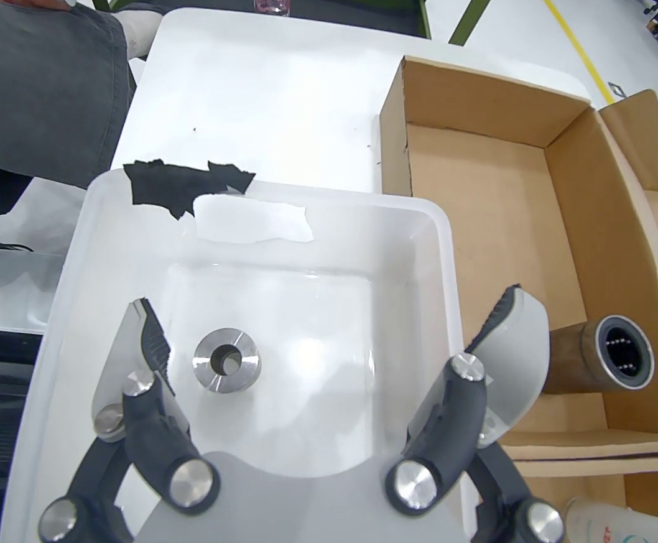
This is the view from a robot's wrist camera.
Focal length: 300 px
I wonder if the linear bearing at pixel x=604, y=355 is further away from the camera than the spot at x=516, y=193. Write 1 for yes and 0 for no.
0
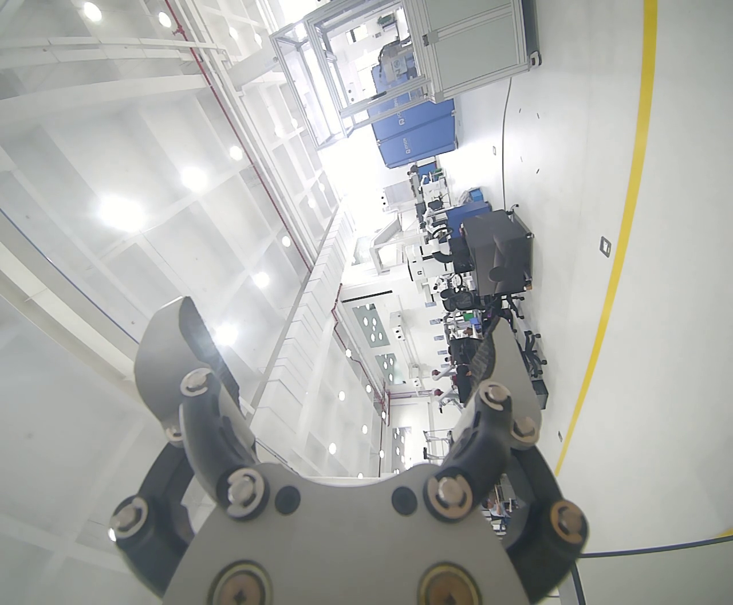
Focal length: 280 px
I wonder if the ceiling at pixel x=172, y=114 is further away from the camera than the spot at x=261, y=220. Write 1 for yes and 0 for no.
0
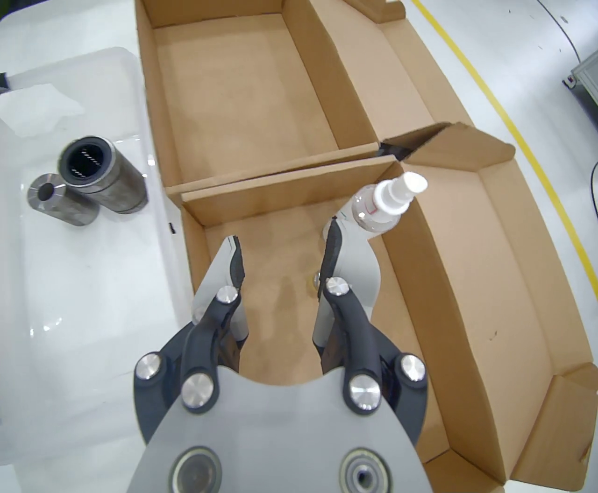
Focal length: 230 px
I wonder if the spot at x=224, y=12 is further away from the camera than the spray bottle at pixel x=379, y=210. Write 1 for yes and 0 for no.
1
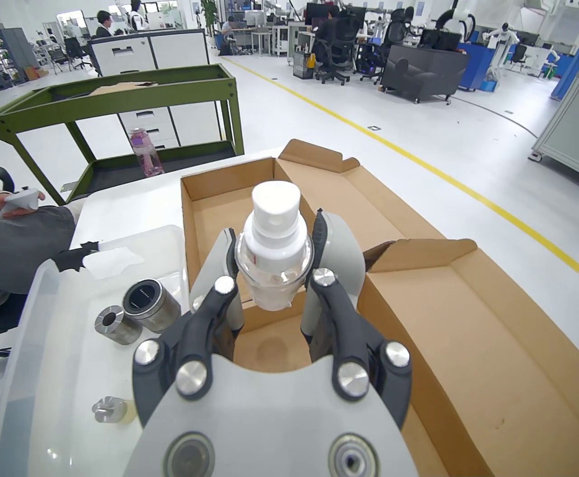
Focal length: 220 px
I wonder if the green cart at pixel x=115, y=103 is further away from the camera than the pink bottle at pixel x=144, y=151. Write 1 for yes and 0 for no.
0
